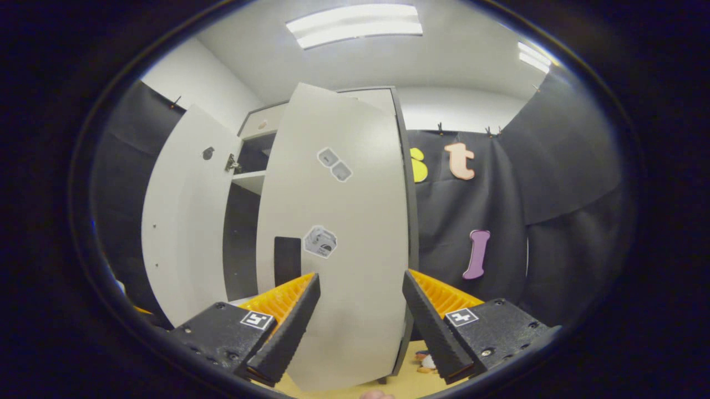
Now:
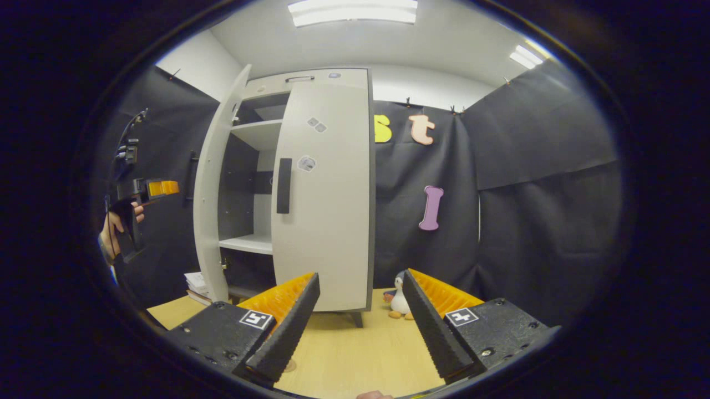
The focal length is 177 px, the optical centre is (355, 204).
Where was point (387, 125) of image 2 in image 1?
[421, 160]
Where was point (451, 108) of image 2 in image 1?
[487, 130]
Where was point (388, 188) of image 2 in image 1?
[429, 236]
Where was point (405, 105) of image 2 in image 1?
[438, 132]
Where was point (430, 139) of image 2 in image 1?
[471, 173]
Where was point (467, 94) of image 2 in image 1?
[502, 112]
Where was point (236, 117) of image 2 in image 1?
[237, 163]
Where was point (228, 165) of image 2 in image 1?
[232, 221]
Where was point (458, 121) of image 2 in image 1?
[496, 144]
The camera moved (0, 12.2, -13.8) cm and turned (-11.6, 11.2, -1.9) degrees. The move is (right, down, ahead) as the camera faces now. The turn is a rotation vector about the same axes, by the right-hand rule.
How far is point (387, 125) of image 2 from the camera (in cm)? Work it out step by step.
Match in image 1: (421, 160)
Lens distortion: too large to triangulate
Depth by eye ≈ 104.4 cm
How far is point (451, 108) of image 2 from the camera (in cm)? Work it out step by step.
Match in image 1: (487, 130)
Lens distortion: too large to triangulate
Depth by eye ≈ 102.6 cm
